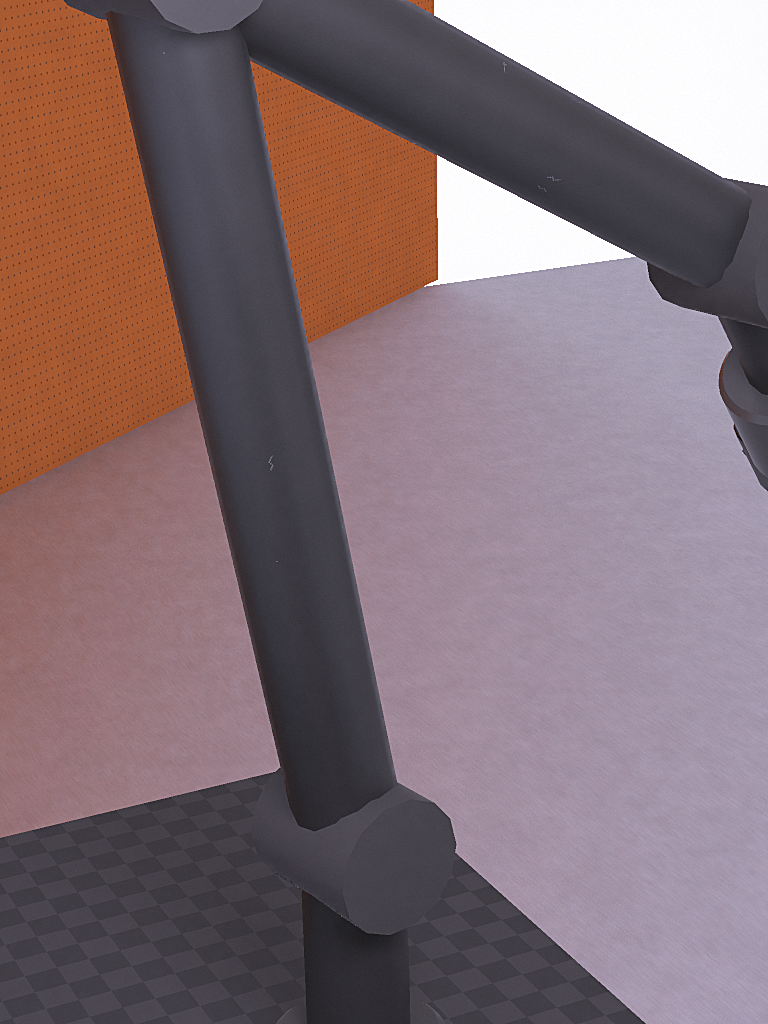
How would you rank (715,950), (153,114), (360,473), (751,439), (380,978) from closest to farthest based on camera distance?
(153,114) → (380,978) → (751,439) → (715,950) → (360,473)

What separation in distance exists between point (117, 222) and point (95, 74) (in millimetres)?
305

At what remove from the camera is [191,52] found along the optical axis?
28.50 inches

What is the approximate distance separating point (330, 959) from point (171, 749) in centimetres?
215.0

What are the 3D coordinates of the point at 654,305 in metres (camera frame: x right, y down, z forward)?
(0.680, -0.519, 5.348)

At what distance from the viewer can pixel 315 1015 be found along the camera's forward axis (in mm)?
907

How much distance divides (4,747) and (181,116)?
2.398 meters

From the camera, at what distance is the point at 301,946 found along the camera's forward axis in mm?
1057

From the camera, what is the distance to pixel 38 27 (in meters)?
3.990

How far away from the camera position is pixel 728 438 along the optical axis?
4309 millimetres

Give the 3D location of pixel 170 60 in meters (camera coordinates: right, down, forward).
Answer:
(-0.073, -0.154, 0.724)

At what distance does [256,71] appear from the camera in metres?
4.703

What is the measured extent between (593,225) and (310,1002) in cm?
34.9

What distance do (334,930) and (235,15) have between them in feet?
1.251

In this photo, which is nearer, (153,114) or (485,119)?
(153,114)

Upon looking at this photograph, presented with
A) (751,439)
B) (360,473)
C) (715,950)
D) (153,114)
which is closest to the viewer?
(153,114)

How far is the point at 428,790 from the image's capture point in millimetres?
2879

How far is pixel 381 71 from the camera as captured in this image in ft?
2.521

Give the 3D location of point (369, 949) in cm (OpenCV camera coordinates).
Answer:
(-0.6, 18.2, 88.7)

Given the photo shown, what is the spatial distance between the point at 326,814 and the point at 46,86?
336.5 centimetres

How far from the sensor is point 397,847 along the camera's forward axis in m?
0.866

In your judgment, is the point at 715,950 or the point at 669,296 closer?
the point at 669,296
